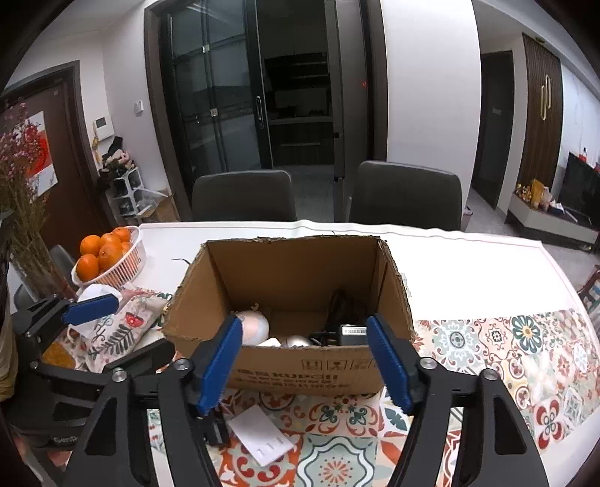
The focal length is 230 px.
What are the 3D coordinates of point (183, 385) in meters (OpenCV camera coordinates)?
(-0.043, 0.046, 0.066)

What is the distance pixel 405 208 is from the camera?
68.6cm

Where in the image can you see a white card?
(263,435)

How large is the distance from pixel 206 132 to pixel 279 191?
1176mm

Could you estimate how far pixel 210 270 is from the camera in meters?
0.301

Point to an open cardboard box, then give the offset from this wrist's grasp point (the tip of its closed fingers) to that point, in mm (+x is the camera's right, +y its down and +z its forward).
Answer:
(308, 371), offset (3, 70, 71)

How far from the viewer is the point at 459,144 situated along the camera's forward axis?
3.348 feet

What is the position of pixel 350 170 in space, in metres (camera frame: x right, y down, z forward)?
(0.326, -0.616, 1.516)

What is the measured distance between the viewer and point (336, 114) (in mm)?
1295

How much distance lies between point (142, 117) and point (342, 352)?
1.961m

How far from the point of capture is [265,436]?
21.1 centimetres

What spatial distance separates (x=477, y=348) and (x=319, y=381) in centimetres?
27.3

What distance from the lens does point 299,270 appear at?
312 millimetres

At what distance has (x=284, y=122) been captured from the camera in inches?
108.24

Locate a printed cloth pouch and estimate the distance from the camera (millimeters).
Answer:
(120,330), 297 millimeters

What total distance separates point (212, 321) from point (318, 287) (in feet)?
0.519

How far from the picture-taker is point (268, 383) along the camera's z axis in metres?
0.236

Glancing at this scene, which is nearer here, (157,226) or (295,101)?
(157,226)

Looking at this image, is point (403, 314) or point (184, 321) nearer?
point (403, 314)
